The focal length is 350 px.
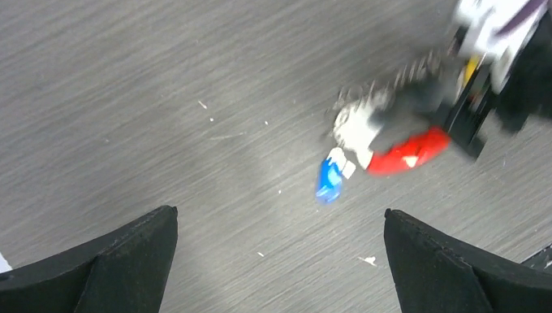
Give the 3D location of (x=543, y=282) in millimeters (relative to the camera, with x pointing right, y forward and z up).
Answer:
(51, 64, -24)

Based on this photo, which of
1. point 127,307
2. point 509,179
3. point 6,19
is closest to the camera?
point 127,307

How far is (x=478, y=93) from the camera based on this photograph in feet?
0.86

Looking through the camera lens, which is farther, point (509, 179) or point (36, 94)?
point (509, 179)

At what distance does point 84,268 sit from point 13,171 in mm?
337

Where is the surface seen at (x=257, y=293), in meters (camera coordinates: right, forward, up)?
(-0.019, 0.371, -0.146)

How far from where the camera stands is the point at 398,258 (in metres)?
0.13

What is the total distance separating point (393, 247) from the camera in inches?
5.30

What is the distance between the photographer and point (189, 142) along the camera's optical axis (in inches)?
14.23

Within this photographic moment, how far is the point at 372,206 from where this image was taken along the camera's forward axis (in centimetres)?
38.1

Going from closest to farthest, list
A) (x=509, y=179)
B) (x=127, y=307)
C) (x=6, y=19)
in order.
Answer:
(x=127, y=307)
(x=6, y=19)
(x=509, y=179)

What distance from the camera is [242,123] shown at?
36.6 cm

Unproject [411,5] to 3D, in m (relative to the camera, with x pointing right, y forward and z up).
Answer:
(0.147, 0.381, 0.163)

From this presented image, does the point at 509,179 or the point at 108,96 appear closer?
the point at 108,96

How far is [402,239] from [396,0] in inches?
13.16

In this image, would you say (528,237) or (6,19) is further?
(528,237)

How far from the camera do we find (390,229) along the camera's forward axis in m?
0.14

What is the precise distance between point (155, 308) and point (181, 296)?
0.26 m

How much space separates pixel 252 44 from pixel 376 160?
0.18 meters

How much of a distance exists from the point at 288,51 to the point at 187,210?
0.20 meters

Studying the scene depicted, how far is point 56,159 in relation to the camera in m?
0.35

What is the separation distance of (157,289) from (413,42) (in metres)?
0.36

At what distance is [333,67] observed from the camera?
374 mm
